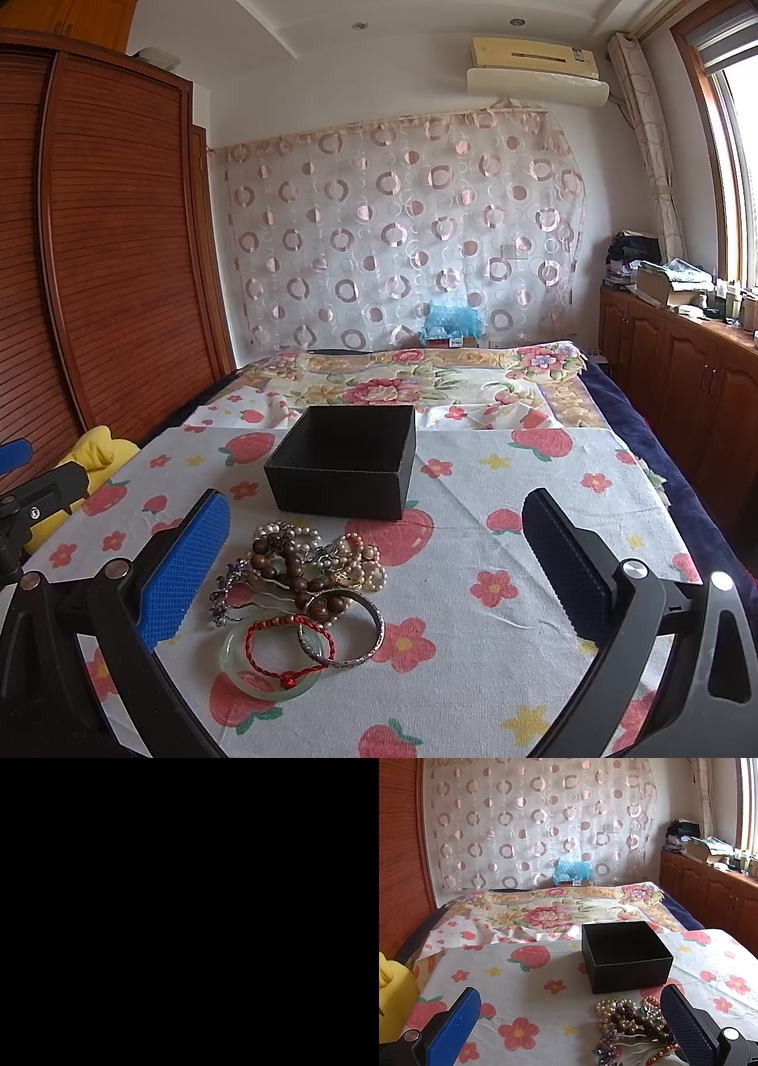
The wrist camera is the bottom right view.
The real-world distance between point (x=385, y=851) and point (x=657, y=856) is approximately 237 cm.
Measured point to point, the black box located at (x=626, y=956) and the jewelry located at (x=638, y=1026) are 16 cm apart.
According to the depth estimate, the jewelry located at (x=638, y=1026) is 25 cm from the camera.
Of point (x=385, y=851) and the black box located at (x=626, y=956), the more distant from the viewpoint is point (x=385, y=851).
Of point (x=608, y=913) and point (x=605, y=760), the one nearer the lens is point (x=608, y=913).
